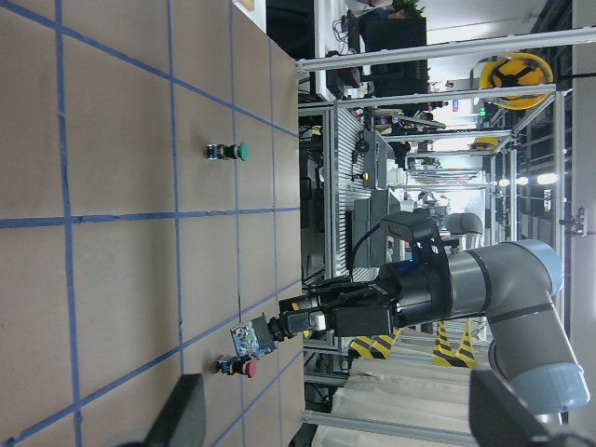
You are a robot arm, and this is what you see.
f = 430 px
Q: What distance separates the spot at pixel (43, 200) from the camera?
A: ~19.0in
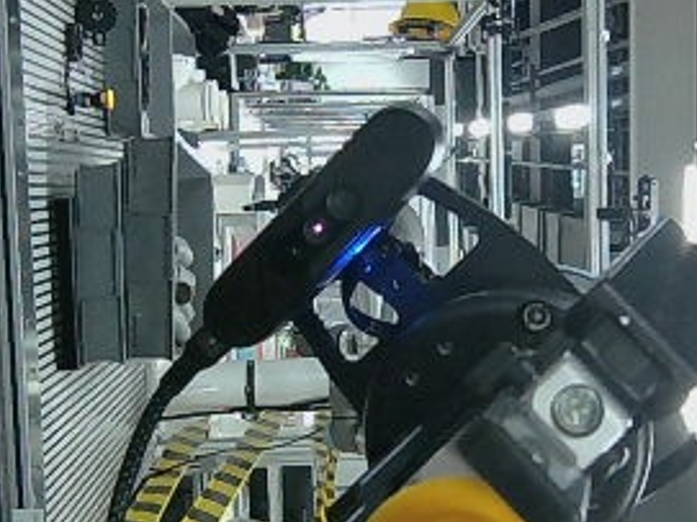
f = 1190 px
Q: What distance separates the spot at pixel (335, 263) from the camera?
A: ~12.9in
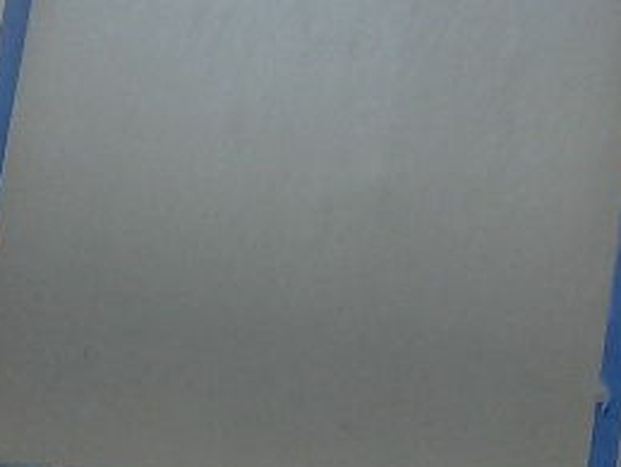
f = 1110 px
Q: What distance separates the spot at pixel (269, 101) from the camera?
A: ~16.6in
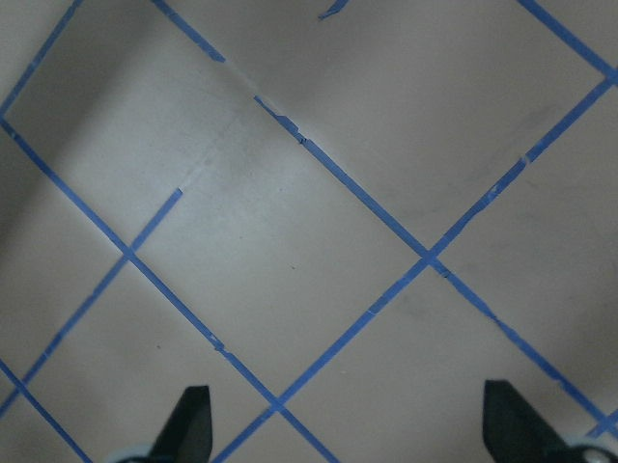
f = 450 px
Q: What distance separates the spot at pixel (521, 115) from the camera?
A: ~17.0in
